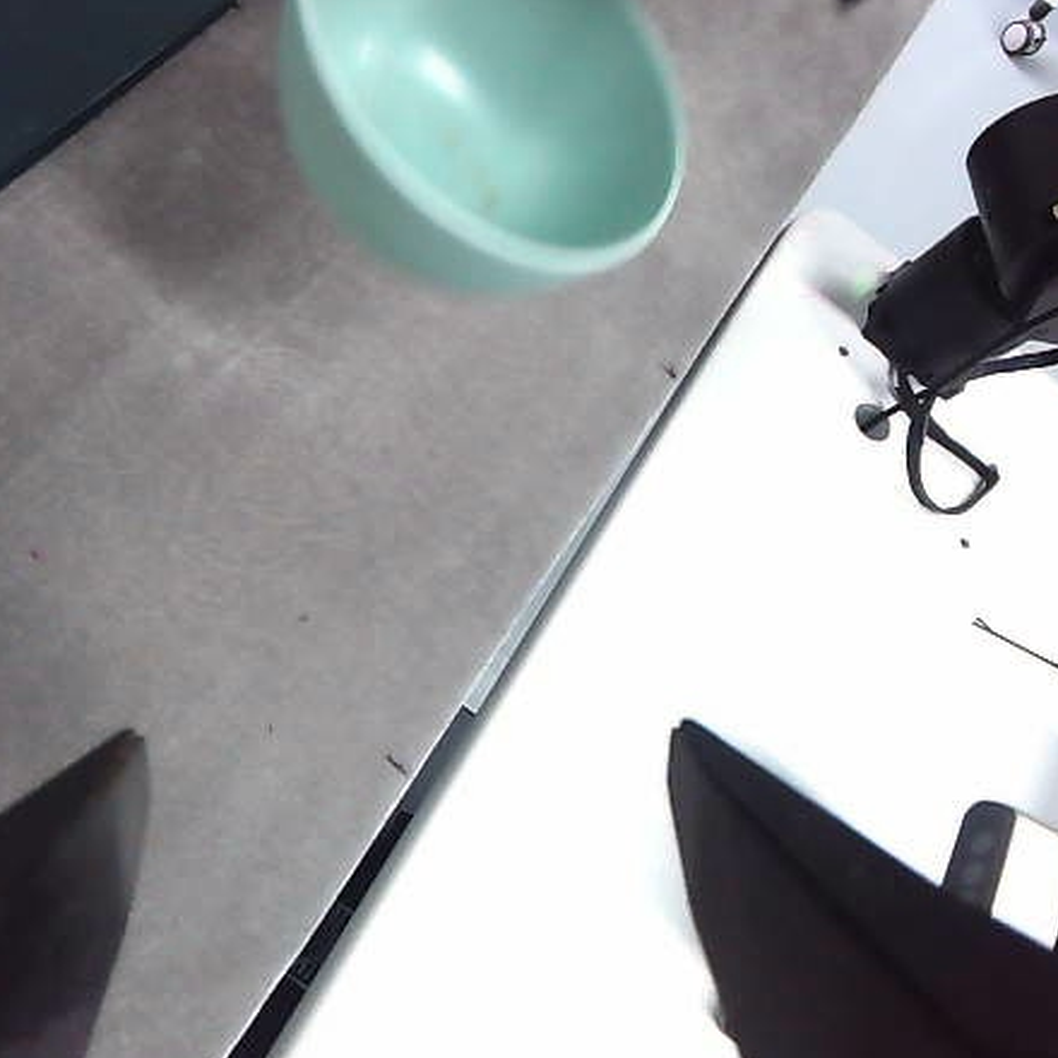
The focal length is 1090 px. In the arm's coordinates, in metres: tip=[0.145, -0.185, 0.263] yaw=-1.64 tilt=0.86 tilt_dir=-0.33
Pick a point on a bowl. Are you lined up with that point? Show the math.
Bowl: pixel (482, 119)
Where the gripper would land if it went straight down: (189, 936)
Error right in the picture ≈ 0.066 m
Error up in the picture ≈ 0.252 m
Picture right, in the arm's axes = (cos(yaw), sin(yaw)) = (cos(-1.64), sin(-1.64)) = (-0.069, -0.998)
Picture up, in the arm's axes = (-sin(yaw), cos(yaw)) = (0.998, -0.069)
Move = error right · picture right + error up · picture up = 0.066 · (-0.069, -0.998) + 0.252 · (0.998, -0.069) = (0.247, -0.083) m
New position = tip + move = (0.145, -0.185) + (0.247, -0.083) = (0.392, -0.268) m
Distance to move = √(0.247² + (-0.083)²) = 0.261 m
Lined up (within 0.02 m)? 0.261 ≥ 0.02, so no
